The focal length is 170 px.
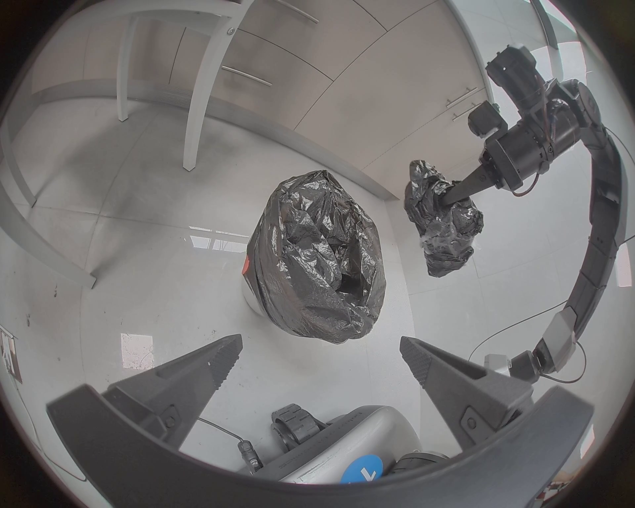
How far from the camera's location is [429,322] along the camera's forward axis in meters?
0.79

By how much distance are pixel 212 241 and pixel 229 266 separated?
74 millimetres

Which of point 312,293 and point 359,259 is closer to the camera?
point 312,293

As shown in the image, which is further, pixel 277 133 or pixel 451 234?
pixel 277 133

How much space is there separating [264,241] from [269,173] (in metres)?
0.45

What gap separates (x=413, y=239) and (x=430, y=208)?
0.86 m

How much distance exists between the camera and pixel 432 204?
0.599 feet

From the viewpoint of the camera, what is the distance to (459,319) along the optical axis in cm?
66.6

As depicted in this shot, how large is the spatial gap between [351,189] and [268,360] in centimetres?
85.0

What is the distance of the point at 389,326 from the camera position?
698 millimetres

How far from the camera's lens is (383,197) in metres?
1.08

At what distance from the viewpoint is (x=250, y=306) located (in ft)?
1.25

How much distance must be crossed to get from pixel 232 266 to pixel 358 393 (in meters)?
0.58

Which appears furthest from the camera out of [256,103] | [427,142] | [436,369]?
[427,142]

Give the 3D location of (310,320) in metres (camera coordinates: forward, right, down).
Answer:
(0.192, -0.009, 0.078)

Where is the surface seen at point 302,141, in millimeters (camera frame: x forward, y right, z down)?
(641, -63, -474)

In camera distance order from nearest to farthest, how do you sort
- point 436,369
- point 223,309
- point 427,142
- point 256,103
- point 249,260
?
point 436,369 < point 249,260 < point 223,309 < point 256,103 < point 427,142

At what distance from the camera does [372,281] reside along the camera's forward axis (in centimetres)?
24.6

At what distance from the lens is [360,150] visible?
2.136 ft

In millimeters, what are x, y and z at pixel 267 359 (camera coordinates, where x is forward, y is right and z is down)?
(359, -119, 253)

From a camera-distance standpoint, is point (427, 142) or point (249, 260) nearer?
point (249, 260)

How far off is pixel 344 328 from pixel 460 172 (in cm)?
105.6

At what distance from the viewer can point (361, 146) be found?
627 millimetres
